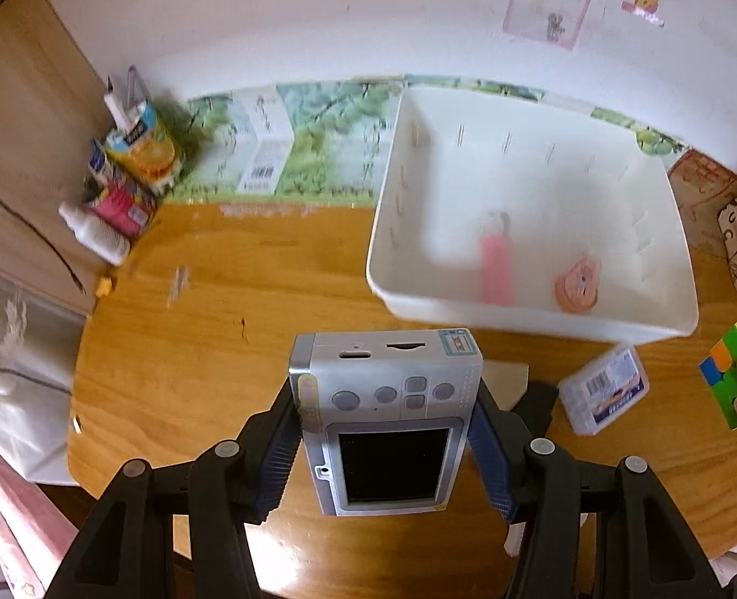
Give a pixel on the white bin, and its distance along the optical axis in centimeters. (533,314), 21.6 centimeters
How far is pixel (278,312) from where the picture was taken? Tell me briefly. In this image, the depth of pixel (278,312) is roughly 32.6 centimeters.
Point to a wooden table, then give the depth in centimeters. (191,347), 32.5 centimeters
